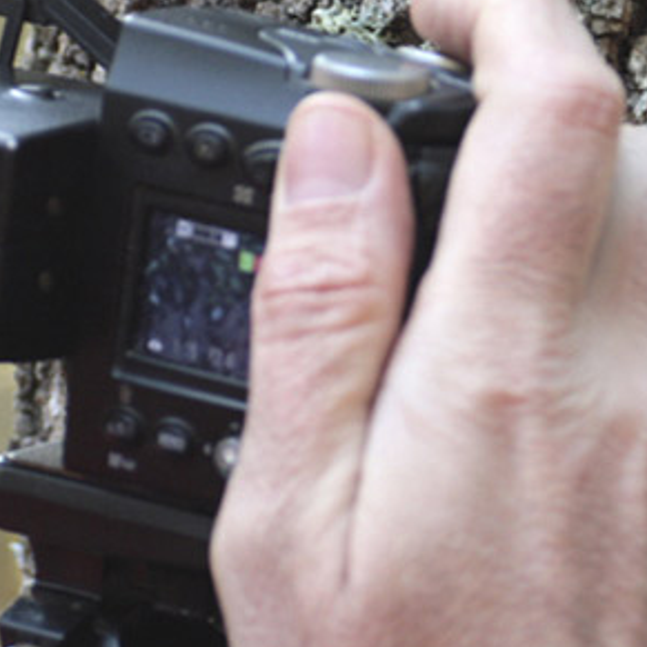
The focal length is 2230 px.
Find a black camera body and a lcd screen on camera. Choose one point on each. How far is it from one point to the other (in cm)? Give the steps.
Black camera body: pixel (212, 225), depth ≈ 37.3 cm
Lcd screen on camera: pixel (196, 294), depth ≈ 37.6 cm
Gap in the image plane ≈ 1.2 cm
Depth gap = 37.6 - 37.3 = 0.3 cm
Distance = √(gap in the image plane² + depth gap²) = √(1.2² + 0.3²) = 1.2 cm
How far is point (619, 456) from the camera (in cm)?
35.2
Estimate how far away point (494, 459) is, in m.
0.340
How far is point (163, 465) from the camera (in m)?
0.383
